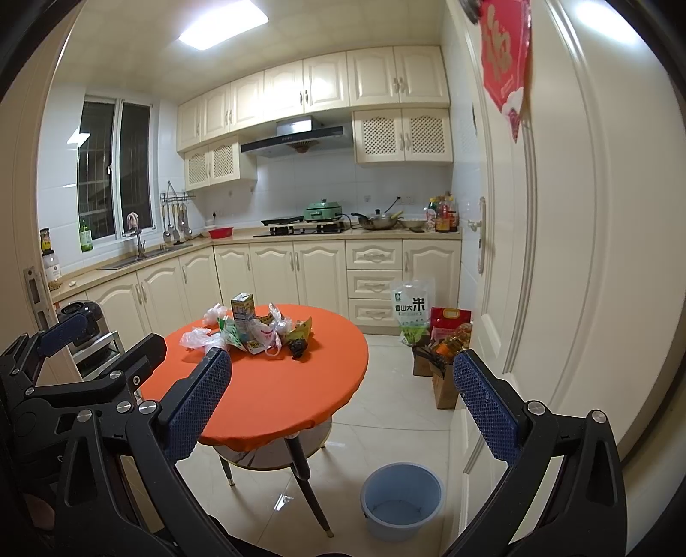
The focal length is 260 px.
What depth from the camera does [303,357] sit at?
1.886 feet

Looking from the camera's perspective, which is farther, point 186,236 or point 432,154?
point 186,236

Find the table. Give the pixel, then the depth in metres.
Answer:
(292, 394), 0.450 metres

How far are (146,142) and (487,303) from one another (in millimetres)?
2954

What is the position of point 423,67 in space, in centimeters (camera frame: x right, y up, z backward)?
(62.5, 156.8, -146.1)

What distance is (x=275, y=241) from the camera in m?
2.067

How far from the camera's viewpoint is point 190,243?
215.2cm

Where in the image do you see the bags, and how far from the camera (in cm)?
[202,339], 62.2 cm

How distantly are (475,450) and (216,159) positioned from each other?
2855 mm

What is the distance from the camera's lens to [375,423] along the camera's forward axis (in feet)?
3.874

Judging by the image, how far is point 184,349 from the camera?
60.1cm

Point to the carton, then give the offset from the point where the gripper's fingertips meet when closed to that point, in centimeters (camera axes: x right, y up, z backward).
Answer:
(242, 312), offset (-23.2, -5.1, -46.5)

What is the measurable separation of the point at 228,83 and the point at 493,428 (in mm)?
2856

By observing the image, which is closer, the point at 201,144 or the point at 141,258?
the point at 141,258

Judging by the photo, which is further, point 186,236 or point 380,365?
point 186,236

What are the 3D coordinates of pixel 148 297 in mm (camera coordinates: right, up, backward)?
(-1350, -158, -1502)

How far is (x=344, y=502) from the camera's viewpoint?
0.754m

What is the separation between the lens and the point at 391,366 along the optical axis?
1644 mm

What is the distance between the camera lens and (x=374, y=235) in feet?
6.083

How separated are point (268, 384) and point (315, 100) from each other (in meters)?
2.032
